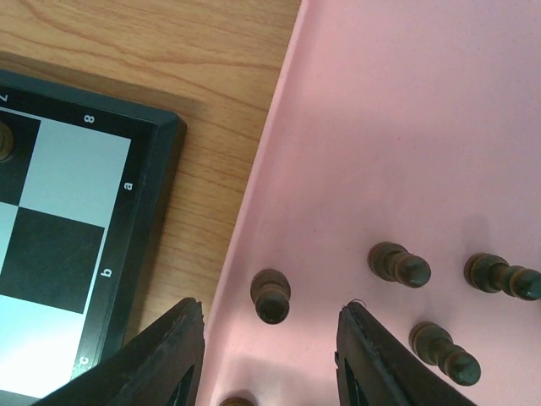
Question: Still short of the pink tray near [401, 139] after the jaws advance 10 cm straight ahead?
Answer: nope

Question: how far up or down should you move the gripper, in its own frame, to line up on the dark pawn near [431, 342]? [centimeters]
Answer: 3.0 cm down

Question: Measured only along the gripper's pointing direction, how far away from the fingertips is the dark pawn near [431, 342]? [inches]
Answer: 0.8 in

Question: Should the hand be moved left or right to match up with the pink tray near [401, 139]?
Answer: right

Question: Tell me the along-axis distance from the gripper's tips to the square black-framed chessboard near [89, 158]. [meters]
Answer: 0.040 m

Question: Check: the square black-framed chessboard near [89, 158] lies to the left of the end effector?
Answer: yep

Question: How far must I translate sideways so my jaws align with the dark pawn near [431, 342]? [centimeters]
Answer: 6.0 cm to the right

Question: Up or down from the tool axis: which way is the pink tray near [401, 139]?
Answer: up

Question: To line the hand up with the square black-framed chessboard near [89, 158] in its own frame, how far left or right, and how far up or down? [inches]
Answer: 2.6 in to the left, 1.4 in up

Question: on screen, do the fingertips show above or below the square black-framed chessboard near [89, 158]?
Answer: below

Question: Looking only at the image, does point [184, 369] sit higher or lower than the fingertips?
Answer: lower

